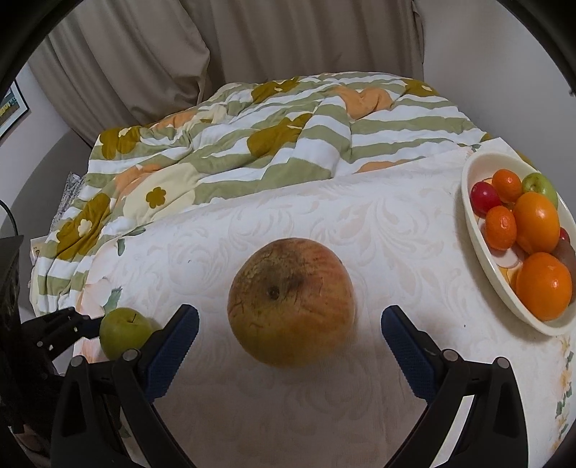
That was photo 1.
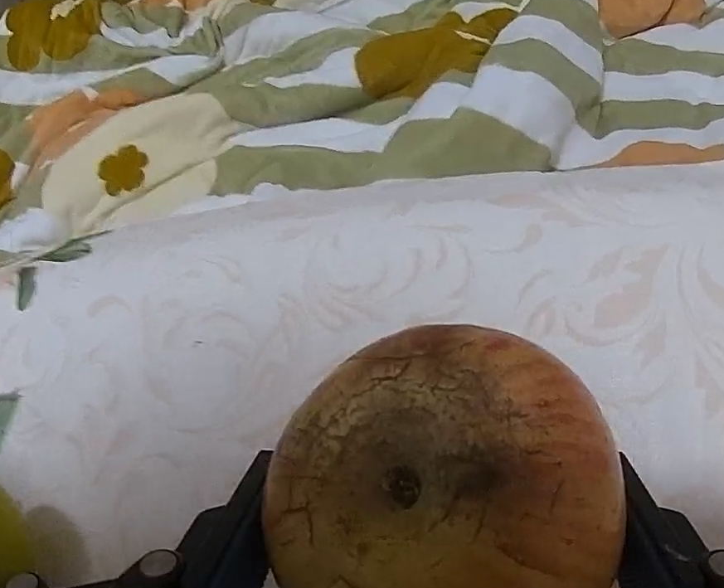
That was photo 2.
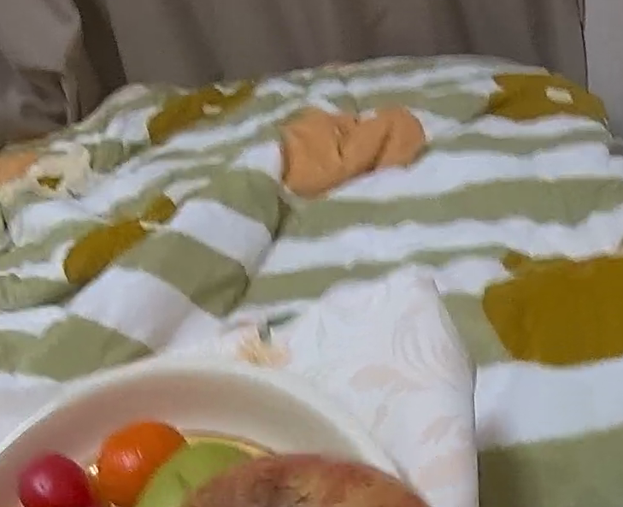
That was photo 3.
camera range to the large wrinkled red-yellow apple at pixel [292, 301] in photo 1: 95mm.
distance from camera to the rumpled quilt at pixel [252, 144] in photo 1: 543mm.
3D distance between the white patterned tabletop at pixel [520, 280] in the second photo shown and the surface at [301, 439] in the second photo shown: 102mm.
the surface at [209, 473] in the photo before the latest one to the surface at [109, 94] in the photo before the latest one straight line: 714mm.
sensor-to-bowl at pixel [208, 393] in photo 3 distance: 195mm.
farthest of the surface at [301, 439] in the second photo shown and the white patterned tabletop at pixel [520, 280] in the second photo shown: The white patterned tabletop at pixel [520, 280] in the second photo shown.
